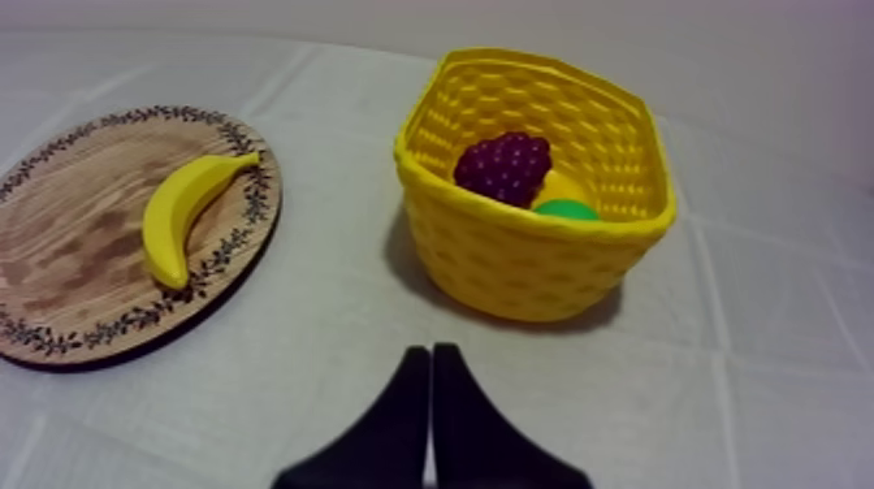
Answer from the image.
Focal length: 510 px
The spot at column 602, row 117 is 7.1 cm above the tabletop.
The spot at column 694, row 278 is 0.0 cm above the tabletop.
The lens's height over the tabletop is 26.6 cm.
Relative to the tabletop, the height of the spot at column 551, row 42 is 5.0 cm.
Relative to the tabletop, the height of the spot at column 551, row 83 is 8.3 cm.
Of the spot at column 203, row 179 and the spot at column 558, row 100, the spot at column 203, row 179 is lower.
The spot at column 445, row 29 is 3.8 cm above the tabletop.
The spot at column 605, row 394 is 0.0 cm above the tabletop.
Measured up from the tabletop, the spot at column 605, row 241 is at 9.7 cm.
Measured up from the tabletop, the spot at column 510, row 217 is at 10.2 cm.
